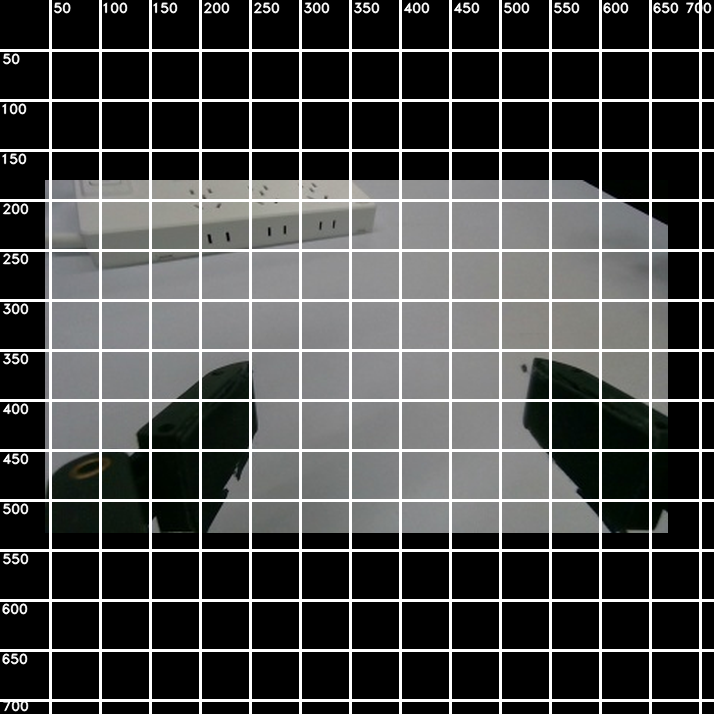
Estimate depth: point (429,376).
~19.6 centimetres
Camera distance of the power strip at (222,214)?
~22.6 centimetres
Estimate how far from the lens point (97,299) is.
~18.8 centimetres
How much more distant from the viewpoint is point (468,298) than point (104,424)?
~11.5 centimetres
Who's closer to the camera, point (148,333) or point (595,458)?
point (595,458)
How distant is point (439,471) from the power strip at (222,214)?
~22.0 centimetres
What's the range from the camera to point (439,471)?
~15.7 centimetres
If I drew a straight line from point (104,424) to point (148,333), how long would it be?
~5.7 centimetres
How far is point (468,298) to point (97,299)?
~25.6 centimetres
